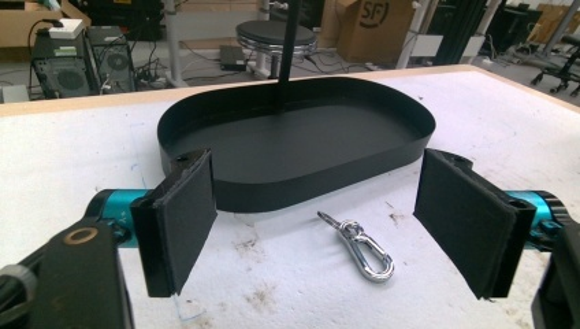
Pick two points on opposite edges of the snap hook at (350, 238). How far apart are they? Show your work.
Physical size: about 6.0 cm
Endpoints: (329, 216), (387, 277)
Apparent size = sqrt((387 - 329)^2 + (277 - 216)^2) = 84 px
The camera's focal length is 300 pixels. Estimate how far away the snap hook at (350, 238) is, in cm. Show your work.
Depth = focal length * physical size / apparent size = 300 * 6.0 / 84 = 21.4 cm
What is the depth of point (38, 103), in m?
0.339
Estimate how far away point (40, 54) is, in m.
1.092
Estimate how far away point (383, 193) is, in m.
0.263
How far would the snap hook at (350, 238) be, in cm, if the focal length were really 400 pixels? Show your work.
Depth = focal length * physical size / apparent size = 400 * 6.0 / 84 = 28.6 cm
